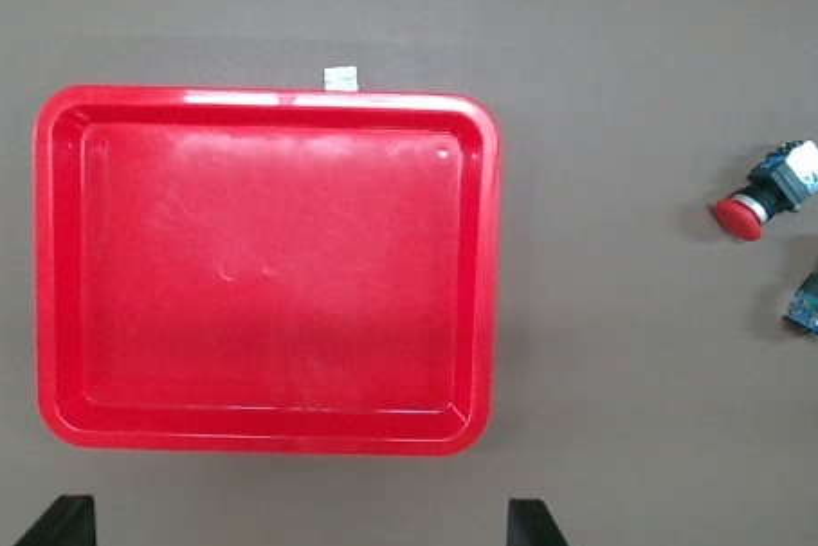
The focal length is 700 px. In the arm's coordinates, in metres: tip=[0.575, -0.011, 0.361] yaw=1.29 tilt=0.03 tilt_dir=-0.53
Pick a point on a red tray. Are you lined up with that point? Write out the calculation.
Red tray: at (267, 263)
Where the gripper would land: (338, 276)
Offset right in the image: about -0.053 m
Offset up in the image: about 0.011 m
Image right, in the arm's axes = (cos(yaw), sin(yaw)) = (cos(1.29), sin(1.29)) = (0.277, 0.961)
Image up, in the arm's axes = (-sin(yaw), cos(yaw)) = (-0.961, 0.277)
Move = offset right * image right + offset up * image up = -0.053 * (0.277, 0.961) + 0.011 * (-0.961, 0.277) = (-0.025, -0.048) m
Target = tip + move = (0.575, -0.011) + (-0.025, -0.048) = (0.550, -0.059) m
Length of the move = sqrt((-0.025)^2 + (-0.048)^2) = 0.054 m
Lined up (within 0.02 m)? 0.054 >= 0.02, so no
